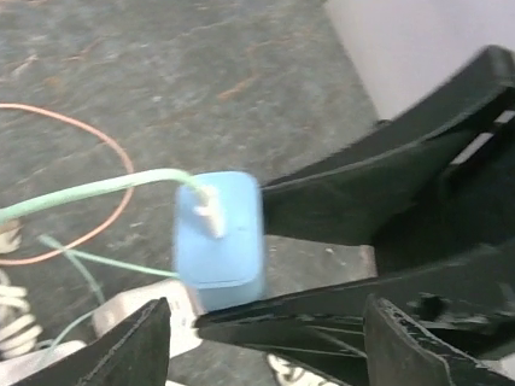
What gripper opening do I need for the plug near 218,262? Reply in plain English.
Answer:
Best guess: 2.9 centimeters.
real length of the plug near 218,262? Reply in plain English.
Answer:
Estimated 4.6 centimeters.
